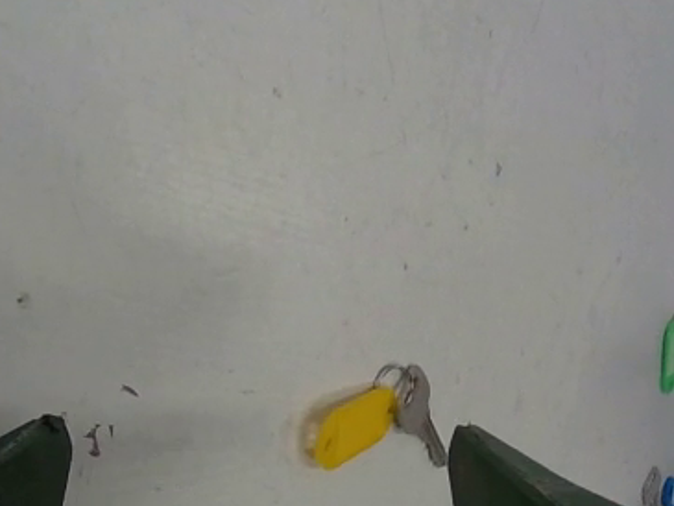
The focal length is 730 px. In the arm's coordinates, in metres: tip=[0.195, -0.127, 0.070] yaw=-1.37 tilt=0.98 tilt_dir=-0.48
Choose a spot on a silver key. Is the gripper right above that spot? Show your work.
Silver key: pixel (416, 420)
Where the gripper would land: (110, 387)
Error right in the image ≈ 0.128 m
Error up in the image ≈ -0.032 m
Image right, in the arm's axes = (cos(yaw), sin(yaw)) = (cos(-1.37), sin(-1.37)) = (0.199, -0.980)
Image up, in the arm's axes = (-sin(yaw), cos(yaw)) = (0.980, 0.199)
Move = error right × image right + error up × image up = 0.128 × (0.199, -0.980) + (-0.032) × (0.980, 0.199) = (-0.006, -0.132) m
Target = tip + move = (0.195, -0.127) + (-0.006, -0.132) = (0.189, -0.259) m
Length of the move = √((-0.006)² + (-0.132)²) = 0.132 m
Lined up (within 0.02 m)? 0.132 ≥ 0.02, so no
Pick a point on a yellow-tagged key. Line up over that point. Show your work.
Yellow-tagged key: pixel (359, 423)
Where the gripper would land: (110, 387)
Error right in the image ≈ 0.092 m
Error up in the image ≈ -0.026 m
Image right, in the arm's axes = (cos(yaw), sin(yaw)) = (cos(-1.37), sin(-1.37)) = (0.199, -0.980)
Image up, in the arm's axes = (-sin(yaw), cos(yaw)) = (0.980, 0.199)
Move = error right × image right + error up × image up = 0.092 × (0.199, -0.980) + (-0.026) × (0.980, 0.199) = (-0.007, -0.095) m
Target = tip + move = (0.195, -0.127) + (-0.007, -0.095) = (0.188, -0.222) m
Length of the move = √((-0.007)² + (-0.095)²) = 0.095 m
Lined up before moving (within 0.02 m)? 0.095 ≥ 0.02, so no
